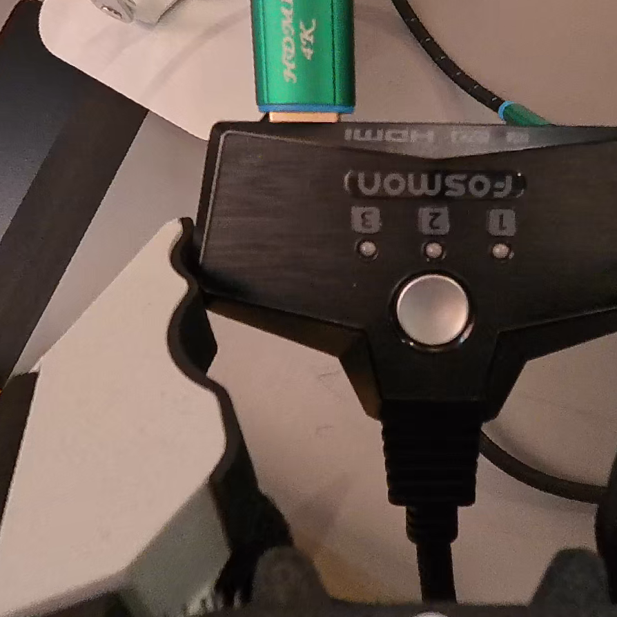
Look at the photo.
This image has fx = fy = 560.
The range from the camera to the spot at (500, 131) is 10 centimeters.
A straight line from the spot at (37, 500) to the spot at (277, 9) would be 9 centimeters long.
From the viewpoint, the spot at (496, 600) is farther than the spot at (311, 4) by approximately 14 centimeters.
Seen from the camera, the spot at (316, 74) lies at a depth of 11 centimeters.
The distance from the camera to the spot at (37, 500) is 8 centimeters.
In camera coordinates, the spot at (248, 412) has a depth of 30 centimeters.
